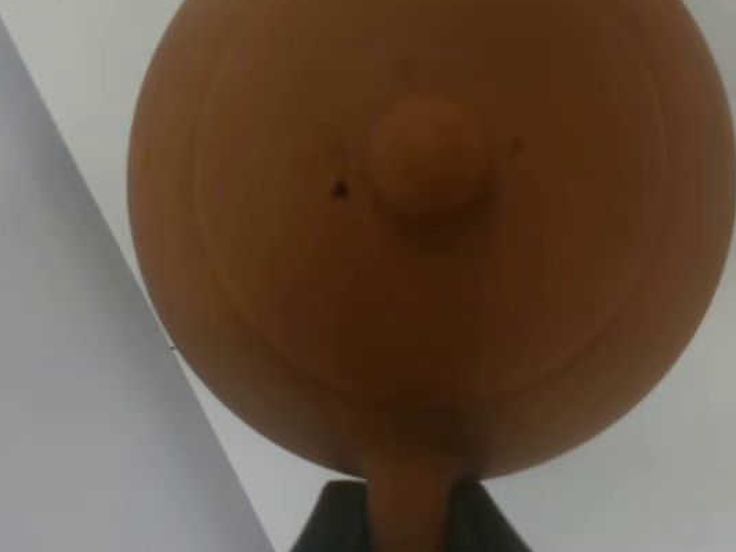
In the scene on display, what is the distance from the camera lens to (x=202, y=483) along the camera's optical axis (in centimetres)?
31.4

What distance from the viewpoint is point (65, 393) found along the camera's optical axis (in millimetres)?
312

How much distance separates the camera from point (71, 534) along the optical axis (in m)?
0.327

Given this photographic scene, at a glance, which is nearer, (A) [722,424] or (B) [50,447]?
(A) [722,424]

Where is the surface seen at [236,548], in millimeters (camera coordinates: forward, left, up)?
(322, 50, -105)

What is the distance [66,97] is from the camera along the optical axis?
263 mm

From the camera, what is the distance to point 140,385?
0.305m

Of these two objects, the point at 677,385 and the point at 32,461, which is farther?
the point at 32,461

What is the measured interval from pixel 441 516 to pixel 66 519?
0.862ft

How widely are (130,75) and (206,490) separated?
0.153 meters

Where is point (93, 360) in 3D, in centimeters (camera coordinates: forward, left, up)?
(30.7, 9.9, -3.1)

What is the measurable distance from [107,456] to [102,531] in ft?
0.105

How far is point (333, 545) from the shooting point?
97 mm

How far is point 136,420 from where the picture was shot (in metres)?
0.310

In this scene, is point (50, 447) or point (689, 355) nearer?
point (689, 355)

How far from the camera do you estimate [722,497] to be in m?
0.223

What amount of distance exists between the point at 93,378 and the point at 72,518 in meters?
0.060

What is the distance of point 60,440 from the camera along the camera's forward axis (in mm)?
318

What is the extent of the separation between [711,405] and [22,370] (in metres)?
0.235

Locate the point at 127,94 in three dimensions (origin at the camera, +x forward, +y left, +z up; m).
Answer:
(0.254, 0.071, 0.054)

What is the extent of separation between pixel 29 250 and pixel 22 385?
0.171ft
